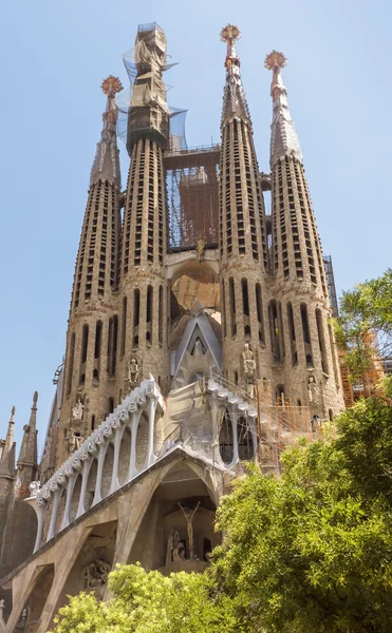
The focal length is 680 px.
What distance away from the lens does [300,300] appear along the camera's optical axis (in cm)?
3234

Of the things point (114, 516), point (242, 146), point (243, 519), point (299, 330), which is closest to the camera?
point (243, 519)

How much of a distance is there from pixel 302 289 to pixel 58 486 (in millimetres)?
14388

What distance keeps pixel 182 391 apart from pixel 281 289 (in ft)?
24.2

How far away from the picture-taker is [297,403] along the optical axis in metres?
29.6

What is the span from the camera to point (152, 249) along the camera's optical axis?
36875mm

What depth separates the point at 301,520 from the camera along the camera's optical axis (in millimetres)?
10734

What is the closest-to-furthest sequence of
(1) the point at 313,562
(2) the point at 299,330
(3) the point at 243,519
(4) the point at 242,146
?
(1) the point at 313,562
(3) the point at 243,519
(2) the point at 299,330
(4) the point at 242,146

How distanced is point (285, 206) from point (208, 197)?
10.9 m

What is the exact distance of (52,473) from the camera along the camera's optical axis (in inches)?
1286

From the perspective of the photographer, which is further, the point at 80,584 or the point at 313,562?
the point at 80,584

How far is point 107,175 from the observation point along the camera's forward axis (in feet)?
136

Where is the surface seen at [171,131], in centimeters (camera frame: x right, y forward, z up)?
(-167, 4691, 1274)

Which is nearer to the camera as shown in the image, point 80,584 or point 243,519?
point 243,519

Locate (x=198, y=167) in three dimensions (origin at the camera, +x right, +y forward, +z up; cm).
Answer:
(14, 4541, 995)

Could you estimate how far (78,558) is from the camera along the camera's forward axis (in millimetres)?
27875

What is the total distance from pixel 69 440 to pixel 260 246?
45.1 ft

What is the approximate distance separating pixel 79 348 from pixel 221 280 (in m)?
8.00

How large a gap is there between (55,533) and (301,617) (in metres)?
21.0

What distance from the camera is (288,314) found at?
107 ft

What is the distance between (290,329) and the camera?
3203cm

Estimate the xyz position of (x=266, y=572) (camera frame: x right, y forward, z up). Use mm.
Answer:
(1108, 10688, -4012)

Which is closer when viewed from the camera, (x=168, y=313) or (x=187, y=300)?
(x=168, y=313)
